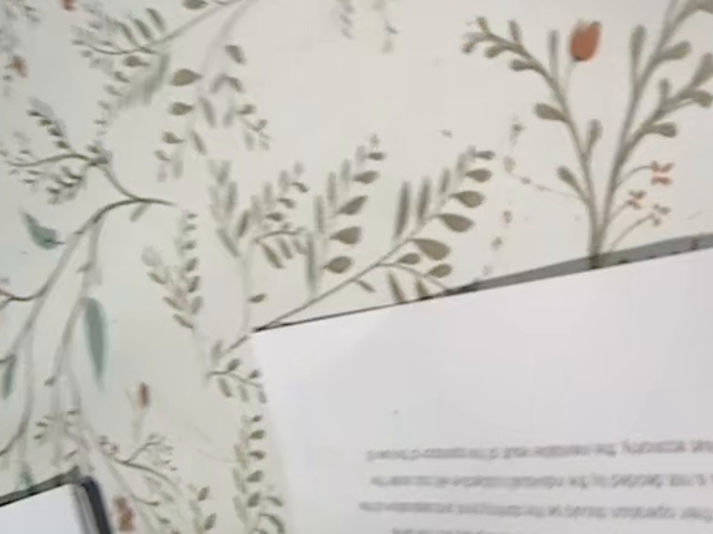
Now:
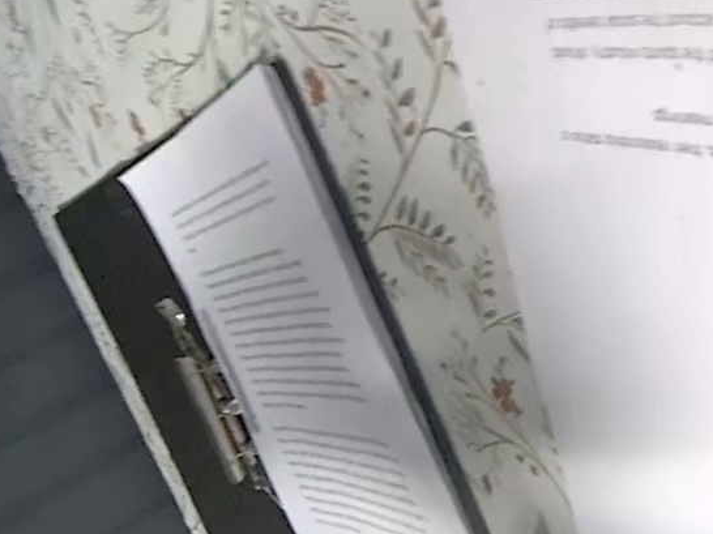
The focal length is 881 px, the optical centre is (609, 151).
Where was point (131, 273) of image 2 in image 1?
out of view
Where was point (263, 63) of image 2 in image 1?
[73, 481]
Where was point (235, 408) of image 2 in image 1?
out of view
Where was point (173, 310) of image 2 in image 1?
out of view
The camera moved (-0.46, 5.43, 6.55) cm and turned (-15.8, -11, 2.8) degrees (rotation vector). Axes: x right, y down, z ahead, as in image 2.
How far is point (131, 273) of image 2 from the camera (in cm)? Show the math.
Match in image 1: out of view, so can't triangulate
Depth ≈ 56.2 cm
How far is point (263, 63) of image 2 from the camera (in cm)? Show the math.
Match in image 1: (73, 481)
Lens distortion: small, but non-square pixels can throw off triangulation
Depth ≈ 31.6 cm
